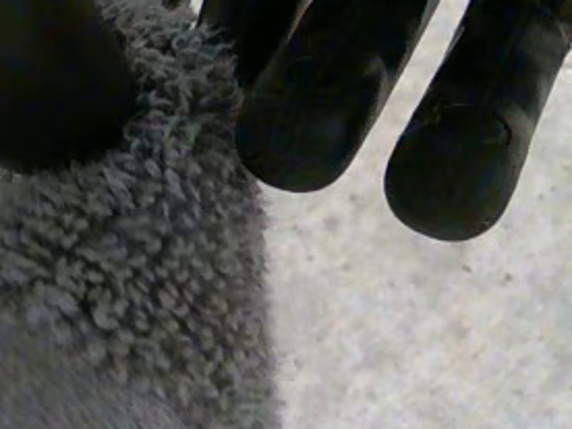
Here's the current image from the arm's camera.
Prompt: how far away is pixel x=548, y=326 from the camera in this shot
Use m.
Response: about 0.656 m

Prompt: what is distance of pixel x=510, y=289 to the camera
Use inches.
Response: about 26.2 in

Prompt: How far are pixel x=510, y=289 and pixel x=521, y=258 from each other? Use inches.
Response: about 1.0 in

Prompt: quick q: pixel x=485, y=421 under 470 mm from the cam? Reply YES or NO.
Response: NO

